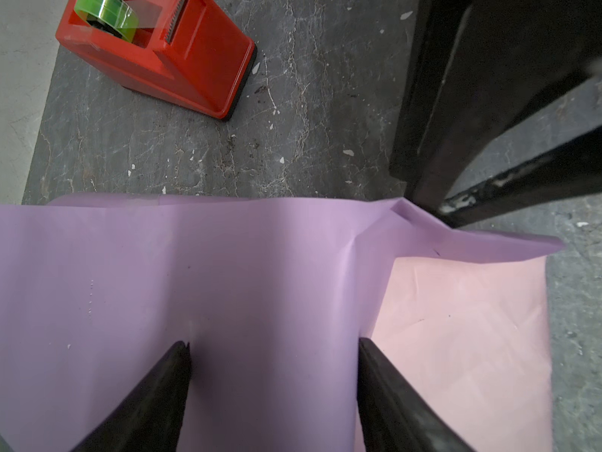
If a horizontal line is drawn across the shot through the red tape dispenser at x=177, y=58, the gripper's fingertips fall below it.
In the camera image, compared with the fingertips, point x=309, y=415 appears lower.
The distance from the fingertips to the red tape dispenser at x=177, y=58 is 16 cm.
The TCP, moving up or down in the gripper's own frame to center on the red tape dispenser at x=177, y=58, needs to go 10 cm up.
